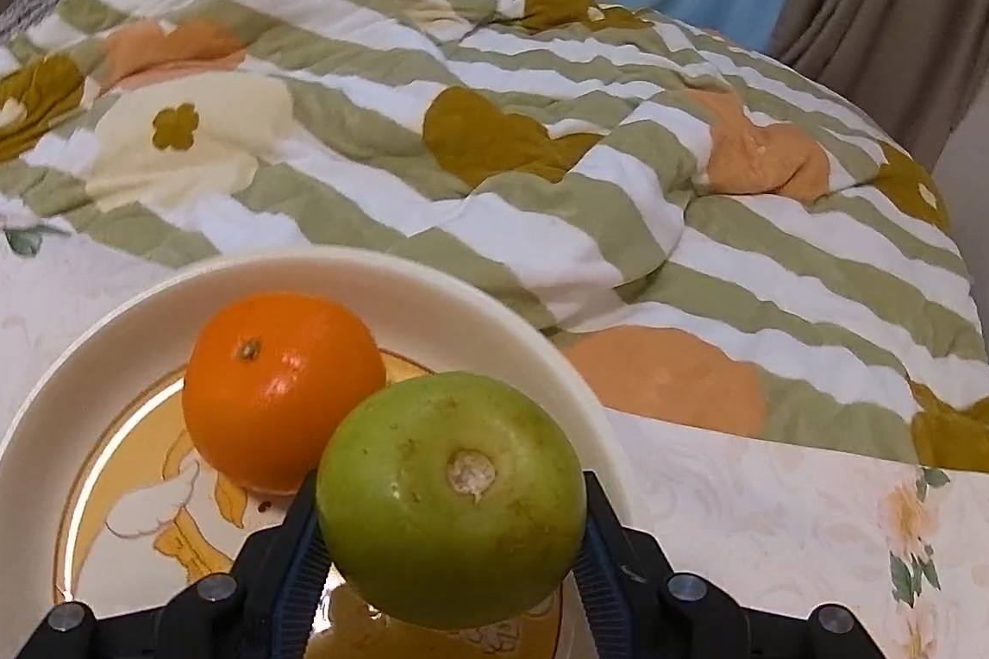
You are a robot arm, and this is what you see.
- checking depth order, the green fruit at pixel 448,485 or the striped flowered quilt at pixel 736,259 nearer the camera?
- The green fruit.
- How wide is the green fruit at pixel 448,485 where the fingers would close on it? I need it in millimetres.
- 48 millimetres.
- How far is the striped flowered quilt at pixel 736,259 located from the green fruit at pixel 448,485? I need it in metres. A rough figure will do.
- 0.51 metres.
